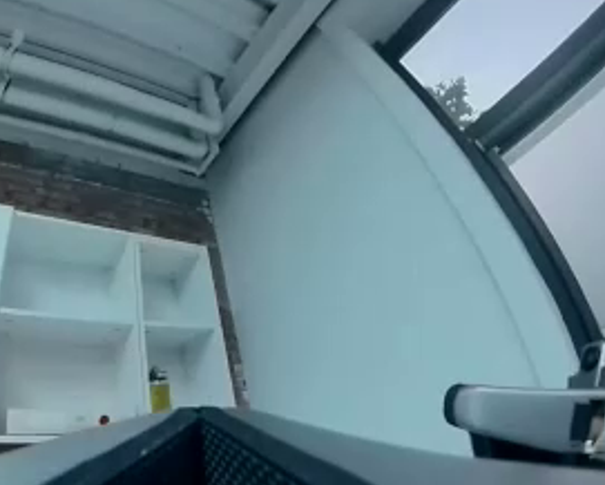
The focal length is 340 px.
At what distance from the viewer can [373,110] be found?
1271 millimetres

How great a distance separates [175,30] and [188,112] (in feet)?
1.586

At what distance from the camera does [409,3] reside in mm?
1499

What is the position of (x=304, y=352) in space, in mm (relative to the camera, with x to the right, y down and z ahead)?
(20, 415, 1282)

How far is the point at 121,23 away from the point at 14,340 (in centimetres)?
151.0

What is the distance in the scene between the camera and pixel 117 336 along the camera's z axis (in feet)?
3.081

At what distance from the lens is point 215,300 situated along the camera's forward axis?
3.808ft

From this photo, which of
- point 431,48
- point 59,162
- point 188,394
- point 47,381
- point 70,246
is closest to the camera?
point 47,381

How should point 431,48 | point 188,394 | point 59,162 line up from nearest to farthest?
point 188,394 < point 59,162 < point 431,48

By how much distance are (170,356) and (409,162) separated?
1.084 m

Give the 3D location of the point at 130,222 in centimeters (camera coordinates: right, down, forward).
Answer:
(-80.4, -10.1, 144.9)

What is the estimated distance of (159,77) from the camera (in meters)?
1.617

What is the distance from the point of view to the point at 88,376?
0.908 m

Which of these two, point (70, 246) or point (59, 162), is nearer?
point (70, 246)

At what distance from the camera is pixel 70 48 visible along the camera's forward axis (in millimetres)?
1255

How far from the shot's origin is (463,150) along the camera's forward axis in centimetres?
122.1

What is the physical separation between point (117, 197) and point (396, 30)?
163.4 centimetres

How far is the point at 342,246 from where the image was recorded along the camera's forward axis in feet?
4.167

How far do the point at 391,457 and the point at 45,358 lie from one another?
115.6 cm

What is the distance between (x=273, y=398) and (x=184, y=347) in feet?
1.427

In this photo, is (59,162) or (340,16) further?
(340,16)

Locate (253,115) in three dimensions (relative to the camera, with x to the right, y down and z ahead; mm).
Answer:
(-243, -701, 1789)

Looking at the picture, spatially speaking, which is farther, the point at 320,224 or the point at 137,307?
the point at 320,224
